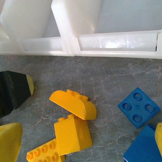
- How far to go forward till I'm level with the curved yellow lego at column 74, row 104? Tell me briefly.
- 64 millimetres from the fingertips.
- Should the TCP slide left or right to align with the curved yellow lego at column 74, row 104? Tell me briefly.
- left
